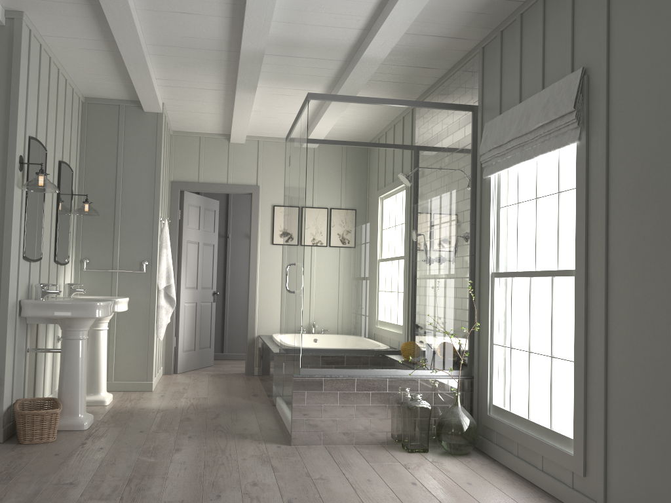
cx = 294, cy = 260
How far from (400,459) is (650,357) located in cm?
166

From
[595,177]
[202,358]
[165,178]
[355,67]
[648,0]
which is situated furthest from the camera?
[202,358]

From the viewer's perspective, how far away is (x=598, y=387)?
2.68 meters

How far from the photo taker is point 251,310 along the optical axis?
668 centimetres

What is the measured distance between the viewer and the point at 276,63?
452 centimetres

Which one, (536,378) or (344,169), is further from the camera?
(344,169)

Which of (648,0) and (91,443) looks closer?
(648,0)

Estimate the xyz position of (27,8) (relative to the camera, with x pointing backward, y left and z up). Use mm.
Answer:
(-3729, 1718, 1621)

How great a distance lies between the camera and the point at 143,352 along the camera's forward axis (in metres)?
5.52

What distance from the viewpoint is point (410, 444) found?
370cm

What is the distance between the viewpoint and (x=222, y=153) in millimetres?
6722

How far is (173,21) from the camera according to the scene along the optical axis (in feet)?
12.6

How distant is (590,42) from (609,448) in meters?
1.94

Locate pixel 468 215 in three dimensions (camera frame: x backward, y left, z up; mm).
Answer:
(-4063, -1220, 314)

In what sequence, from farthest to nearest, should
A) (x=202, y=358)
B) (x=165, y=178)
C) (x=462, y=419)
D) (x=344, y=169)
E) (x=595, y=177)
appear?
(x=202, y=358) > (x=165, y=178) > (x=344, y=169) > (x=462, y=419) > (x=595, y=177)

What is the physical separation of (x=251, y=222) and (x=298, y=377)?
315 centimetres

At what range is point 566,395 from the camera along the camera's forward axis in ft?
9.71

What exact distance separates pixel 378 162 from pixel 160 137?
8.33 ft

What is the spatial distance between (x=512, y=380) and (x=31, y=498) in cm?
270

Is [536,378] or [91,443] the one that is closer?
[536,378]

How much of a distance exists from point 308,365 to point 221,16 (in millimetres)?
2361

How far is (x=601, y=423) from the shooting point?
2647 mm

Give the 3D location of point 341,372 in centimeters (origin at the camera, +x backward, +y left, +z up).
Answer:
(-388, -31, -75)
